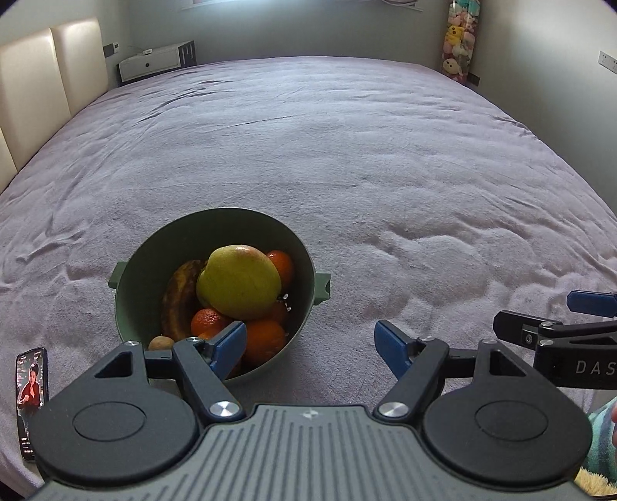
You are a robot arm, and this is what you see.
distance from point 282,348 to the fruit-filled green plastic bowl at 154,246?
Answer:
18.1 centimetres
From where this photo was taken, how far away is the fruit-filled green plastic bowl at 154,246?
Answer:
28.7 centimetres
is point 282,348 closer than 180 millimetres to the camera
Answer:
No
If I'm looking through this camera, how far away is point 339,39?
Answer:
176.9 centimetres
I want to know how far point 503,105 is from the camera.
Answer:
164.3 centimetres
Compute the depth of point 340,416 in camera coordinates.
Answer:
6.0 centimetres
